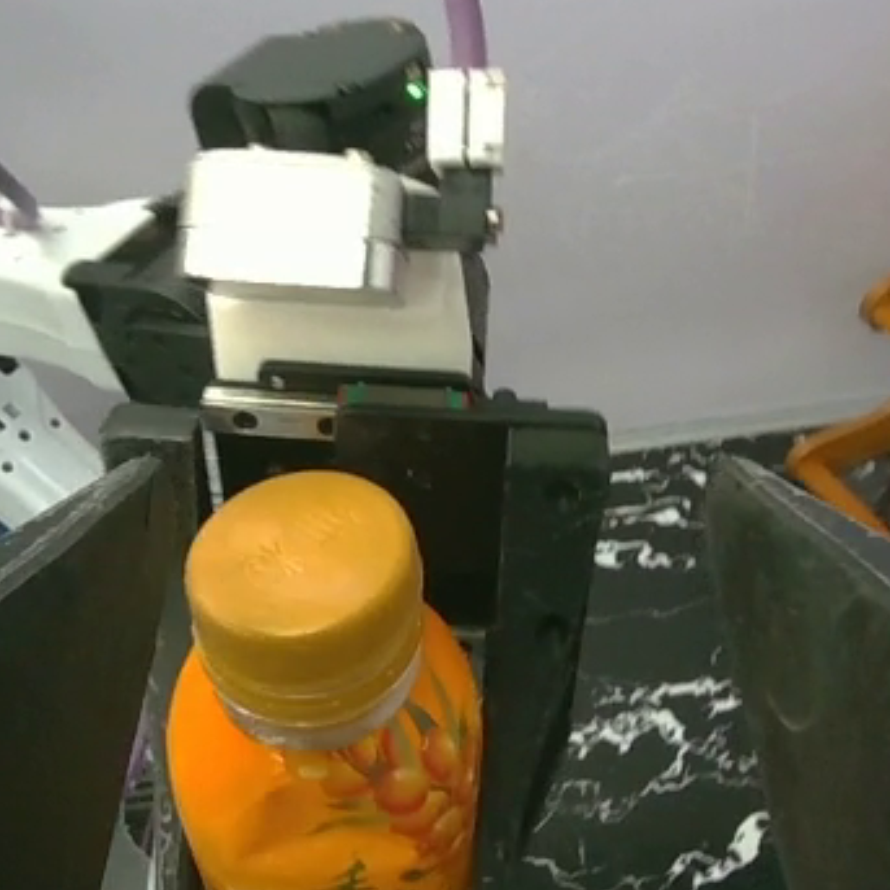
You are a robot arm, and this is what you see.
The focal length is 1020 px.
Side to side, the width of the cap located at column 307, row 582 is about 0.037 metres.
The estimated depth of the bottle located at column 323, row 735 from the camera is 0.171 metres.
